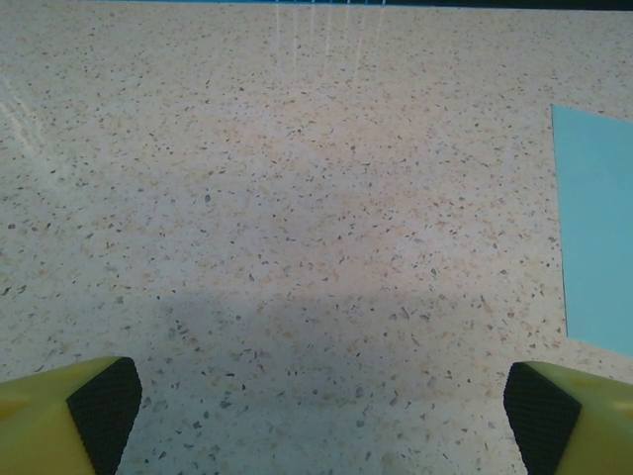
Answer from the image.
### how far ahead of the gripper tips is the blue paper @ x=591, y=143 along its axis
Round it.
19 centimetres

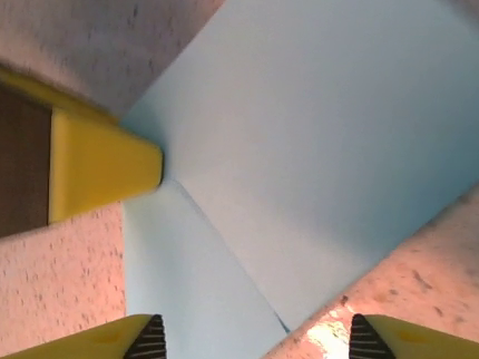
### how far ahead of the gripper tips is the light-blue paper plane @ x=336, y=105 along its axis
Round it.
6 centimetres

